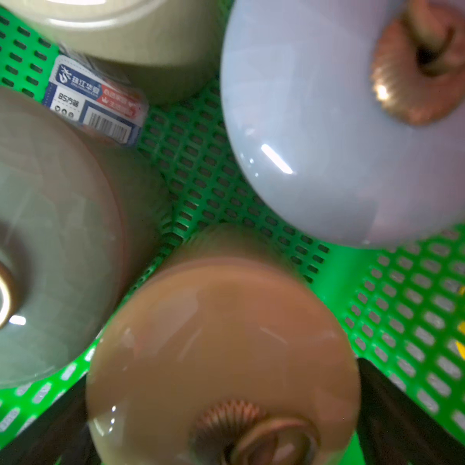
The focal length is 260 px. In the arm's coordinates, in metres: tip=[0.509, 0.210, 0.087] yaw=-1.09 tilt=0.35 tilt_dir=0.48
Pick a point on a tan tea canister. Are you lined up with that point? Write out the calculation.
Tan tea canister: at (223, 342)
Where the gripper would land: (229, 376)
Gap right in the image ~ -0.002 m
Gap up in the image ~ 0.027 m
Image right, in the arm's axes = (cos(yaw), sin(yaw)) = (cos(-1.09), sin(-1.09)) = (0.462, -0.887)
Image up, in the arm's axes = (-sin(yaw), cos(yaw)) = (0.887, 0.462)
Move = gap right * image right + gap up * image up = -0.002 * (0.462, -0.887) + 0.027 * (0.887, 0.462) = (0.023, 0.014) m
New position = tip + move = (0.509, 0.210) + (0.023, 0.014) = (0.532, 0.224) m
Distance to move = sqrt(0.023**2 + 0.014**2) = 0.027 m
Lined up (within 0.02 m)? 0.027 >= 0.02, so no
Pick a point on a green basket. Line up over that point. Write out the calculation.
Green basket: at (464, 302)
Where the gripper would land: (229, 376)
Gap right in the image ~ 0.089 m
Gap up in the image ~ 0.025 m
Image right, in the arm's axes = (cos(yaw), sin(yaw)) = (cos(-1.09), sin(-1.09)) = (0.462, -0.887)
Image up, in the arm's axes = (-sin(yaw), cos(yaw)) = (0.887, 0.462)
Move = gap right * image right + gap up * image up = 0.089 * (0.462, -0.887) + 0.025 * (0.887, 0.462) = (0.063, -0.067) m
New position = tip + move = (0.509, 0.210) + (0.063, -0.067) = (0.572, 0.143) m
Distance to move = sqrt(0.063**2 + (-0.067)**2) = 0.092 m
Lined up before moving (within 0.02 m)? 0.092 >= 0.02, so no
